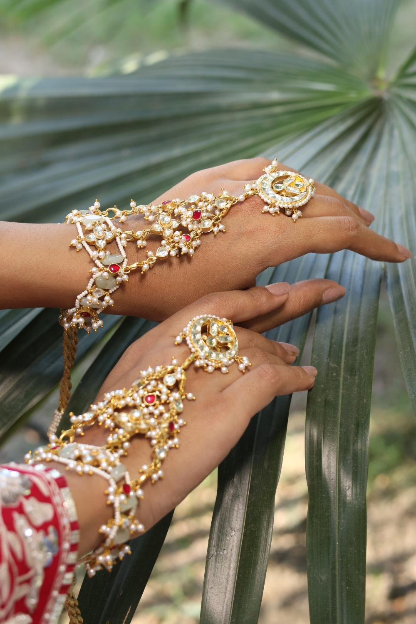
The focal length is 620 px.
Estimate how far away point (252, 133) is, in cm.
52.3
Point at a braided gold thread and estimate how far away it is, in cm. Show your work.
Position in the image: (67, 362)
Opposite edges: (63, 411), (65, 310)
Size in pixels = sqrt((65 - 63)^2 + (411 - 310)^2) = 101 px
Physical size ≈ 6.3 cm
Depth = focal length * physical size / size in pixels = 620 * 6.3 / 101 = 38.7 cm
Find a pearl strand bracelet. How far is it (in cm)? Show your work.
Position in the image: (146, 421)
Opposite edges: (86, 565), (215, 316)
Size in pixels = sqrt((215 - 86)^2 + (565 - 316)^2) = 280 px
Physical size ≈ 14.3 cm
Depth = focal length * physical size / size in pixels = 620 * 14.3 / 280 = 31.7 cm
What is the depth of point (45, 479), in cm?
28.6
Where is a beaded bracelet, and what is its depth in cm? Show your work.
Position in the image: (172, 244)
Opposite edges: (59, 318), (276, 168)
Size in pixels = sqrt((276 - 59)^2 + (318 - 168)^2) = 264 px
Physical size ≈ 15.9 cm
Depth = focal length * physical size / size in pixels = 620 * 15.9 / 264 = 37.3 cm
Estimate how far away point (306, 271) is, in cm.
42.6
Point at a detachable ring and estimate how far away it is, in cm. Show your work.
Position in the image: (284, 191)
Opposite edges: (258, 178), (307, 201)
Size in pixels = sqrt((307 - 258)^2 + (201 - 178)^2) = 54 px
Physical size ≈ 3.3 cm
Depth = focal length * physical size / size in pixels = 620 * 3.3 / 54 = 37.9 cm
